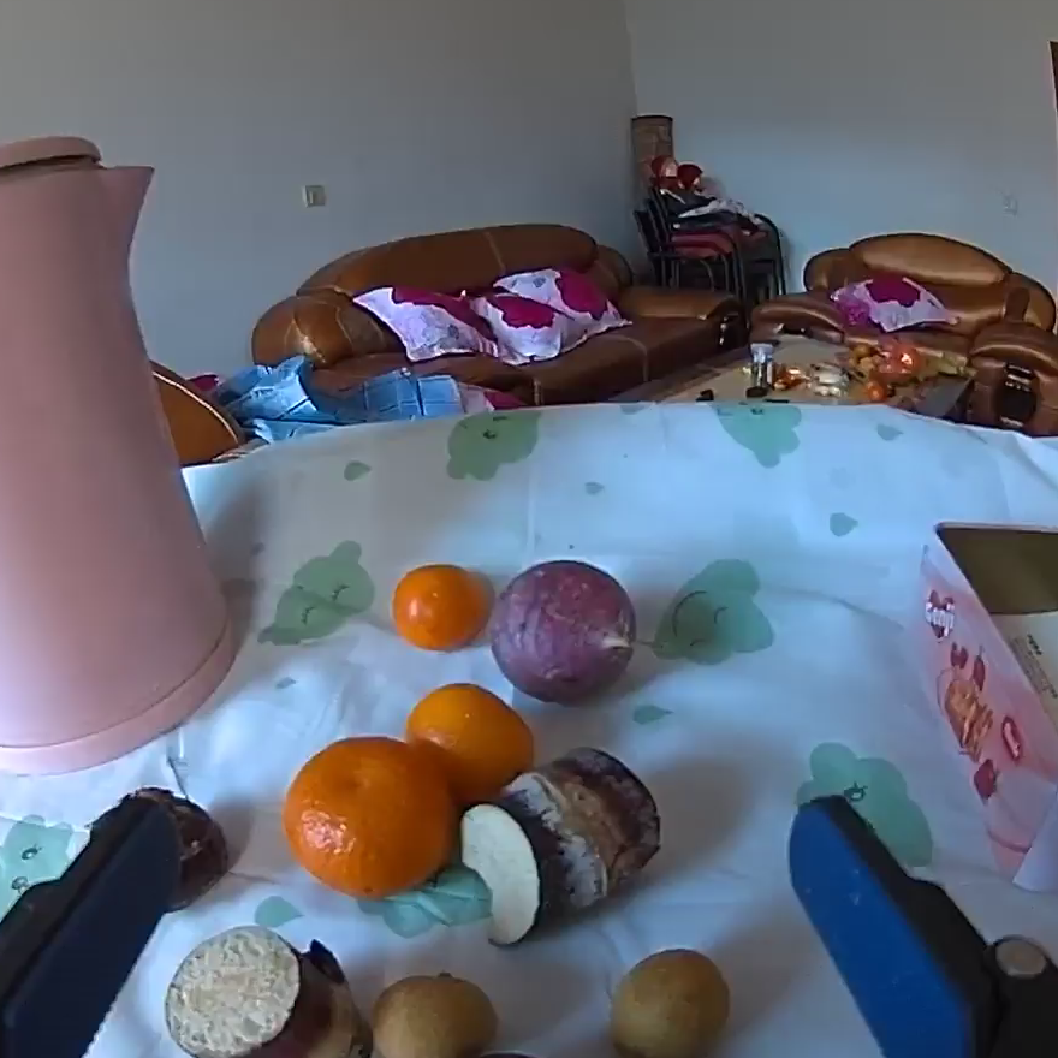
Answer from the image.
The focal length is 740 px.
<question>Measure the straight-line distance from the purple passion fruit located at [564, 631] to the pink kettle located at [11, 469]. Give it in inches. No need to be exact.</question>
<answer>8</answer>
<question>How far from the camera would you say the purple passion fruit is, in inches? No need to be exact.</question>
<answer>10</answer>
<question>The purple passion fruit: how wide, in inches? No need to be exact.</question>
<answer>2</answer>
